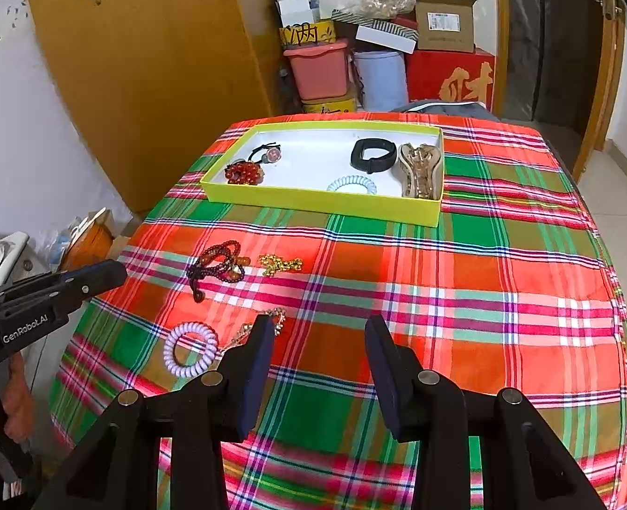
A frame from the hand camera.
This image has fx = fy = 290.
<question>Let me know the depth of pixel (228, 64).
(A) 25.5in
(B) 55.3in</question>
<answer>A</answer>
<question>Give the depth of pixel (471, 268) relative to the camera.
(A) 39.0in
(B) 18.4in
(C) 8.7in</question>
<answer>C</answer>
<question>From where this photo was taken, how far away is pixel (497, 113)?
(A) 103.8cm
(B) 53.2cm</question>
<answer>A</answer>
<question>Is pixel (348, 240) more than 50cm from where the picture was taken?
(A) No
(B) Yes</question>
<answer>A</answer>
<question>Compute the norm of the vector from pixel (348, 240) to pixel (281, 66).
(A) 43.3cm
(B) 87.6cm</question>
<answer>B</answer>
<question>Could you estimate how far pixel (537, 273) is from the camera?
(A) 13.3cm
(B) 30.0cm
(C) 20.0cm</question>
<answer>C</answer>
